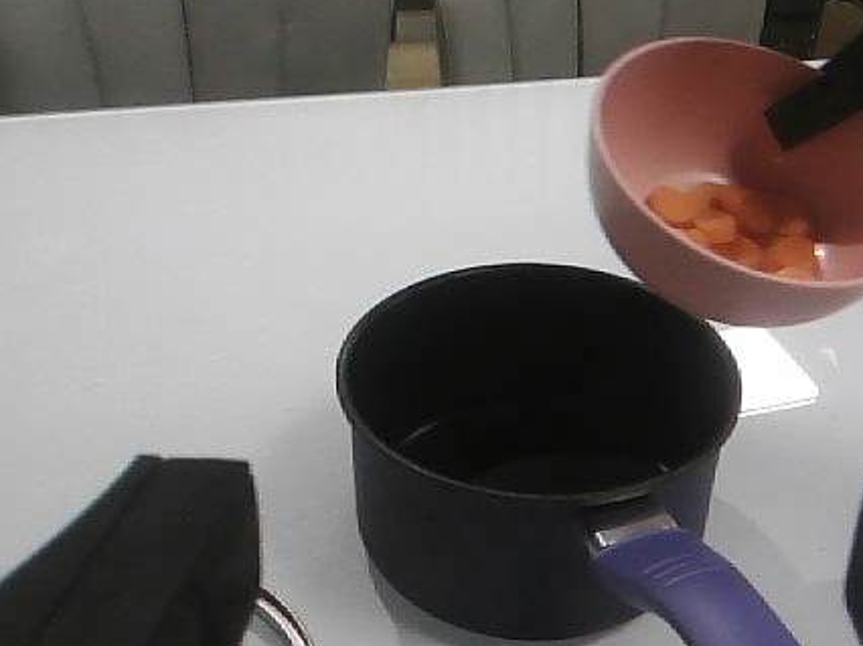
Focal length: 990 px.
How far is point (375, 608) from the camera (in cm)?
41.5
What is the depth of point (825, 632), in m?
0.418
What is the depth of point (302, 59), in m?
1.291
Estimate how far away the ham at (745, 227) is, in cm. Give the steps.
Actual size ~ 7.0 cm
Opposite edges: (650, 194), (816, 252)
Size in pixels = sqrt((816 - 650)**2 + (252 - 194)**2) = 176 px
Distance = focal length * actual size / size in pixels = 990 * 7.0 / 176 = 39.4 cm
